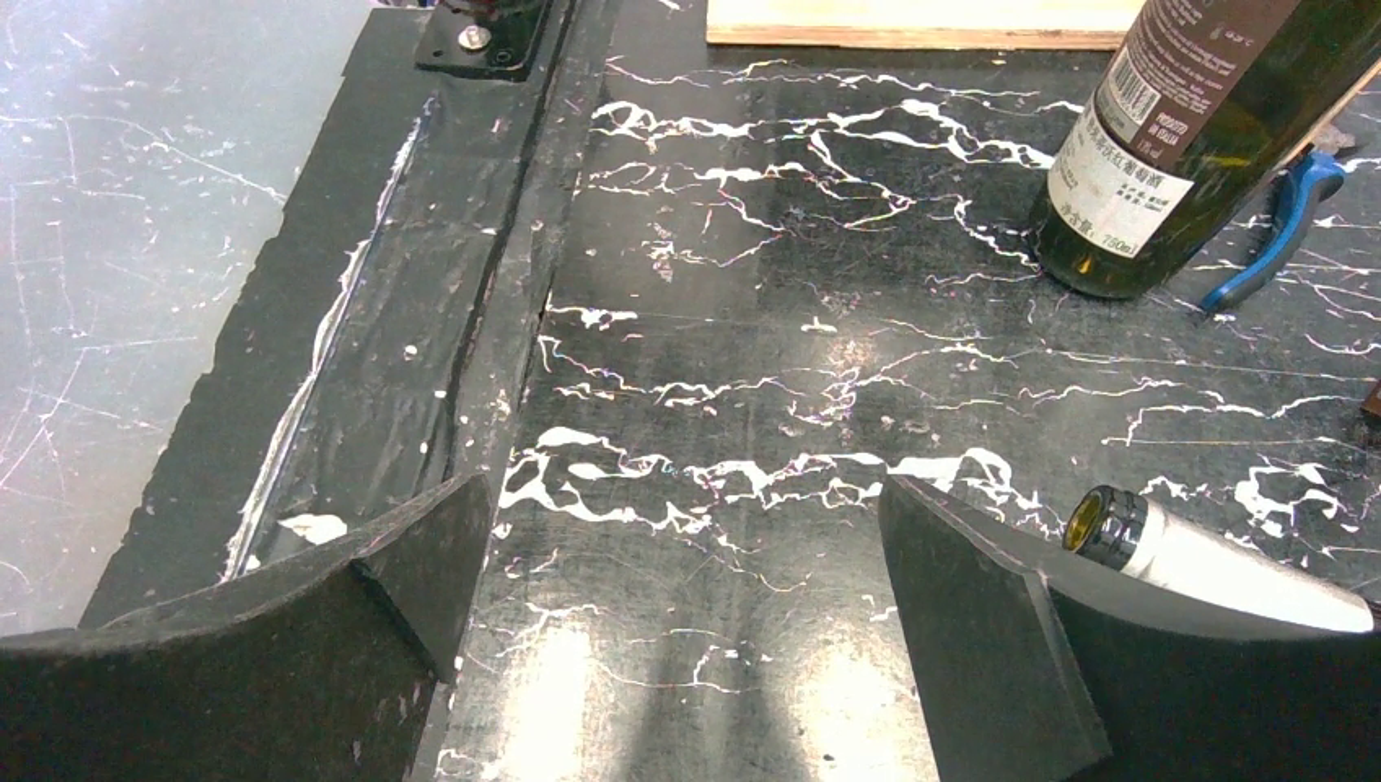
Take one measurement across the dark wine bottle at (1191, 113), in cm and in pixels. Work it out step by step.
Physical span ≈ 7.3 cm
Edge pixels: (1122, 44), (1260, 182)
Span in pixels = sqrt((1260 - 1122)^2 + (182 - 44)^2) = 195 px
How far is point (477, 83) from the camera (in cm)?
42.0
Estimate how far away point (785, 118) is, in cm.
39.8
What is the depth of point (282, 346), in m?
0.338
